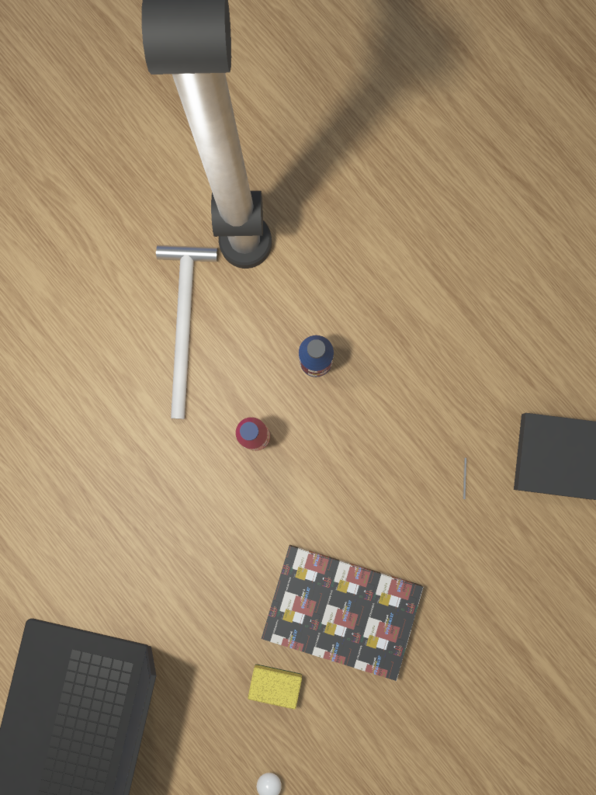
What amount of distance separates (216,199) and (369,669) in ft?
2.731

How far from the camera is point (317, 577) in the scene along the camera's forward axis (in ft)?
5.285

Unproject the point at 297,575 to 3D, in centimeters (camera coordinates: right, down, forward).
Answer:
(-0.1, 31.1, 161.2)

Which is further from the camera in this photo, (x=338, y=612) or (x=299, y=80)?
(x=299, y=80)

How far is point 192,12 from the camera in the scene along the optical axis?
87.8 cm

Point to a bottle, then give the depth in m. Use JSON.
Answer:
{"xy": [252, 434], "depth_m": 1.499}

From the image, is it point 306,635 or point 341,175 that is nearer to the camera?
point 306,635

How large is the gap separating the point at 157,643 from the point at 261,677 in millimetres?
198

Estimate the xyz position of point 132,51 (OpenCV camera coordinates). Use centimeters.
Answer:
(-31.2, -65.1, 173.8)

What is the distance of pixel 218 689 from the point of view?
1.628 meters

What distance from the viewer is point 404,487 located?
1.655m

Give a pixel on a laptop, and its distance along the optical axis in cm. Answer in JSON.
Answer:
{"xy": [74, 713], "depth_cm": 161.6}

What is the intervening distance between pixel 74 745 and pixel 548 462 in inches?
38.06

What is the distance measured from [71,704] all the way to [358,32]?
1.332 metres

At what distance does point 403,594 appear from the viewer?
5.269ft

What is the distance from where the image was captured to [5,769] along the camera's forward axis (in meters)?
1.610

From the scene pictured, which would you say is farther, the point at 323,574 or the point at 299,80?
the point at 299,80

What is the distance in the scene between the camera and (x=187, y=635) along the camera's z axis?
1638 mm

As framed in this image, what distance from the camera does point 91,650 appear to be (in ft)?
5.336
